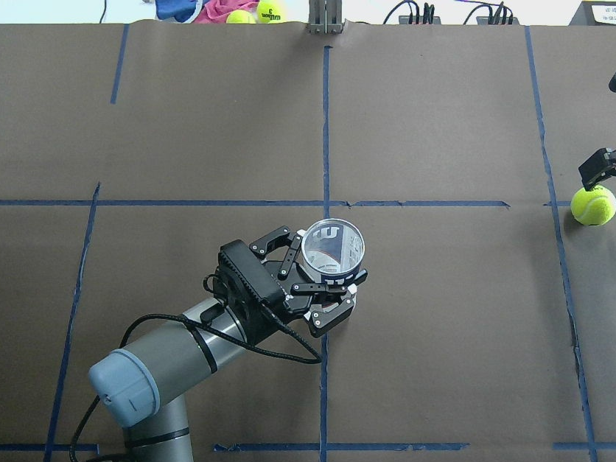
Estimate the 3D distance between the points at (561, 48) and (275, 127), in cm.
59.0
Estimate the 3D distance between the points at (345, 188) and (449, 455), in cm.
46.6
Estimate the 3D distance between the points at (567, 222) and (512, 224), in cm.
9.4
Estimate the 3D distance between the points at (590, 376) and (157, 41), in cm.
99.3
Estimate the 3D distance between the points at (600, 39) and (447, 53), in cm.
31.1
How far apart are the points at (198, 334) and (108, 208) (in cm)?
46.2
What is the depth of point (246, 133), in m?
0.945
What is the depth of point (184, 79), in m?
0.987
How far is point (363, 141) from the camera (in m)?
0.944
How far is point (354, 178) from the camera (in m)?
0.913
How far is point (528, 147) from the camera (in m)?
0.940
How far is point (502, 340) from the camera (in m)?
0.818
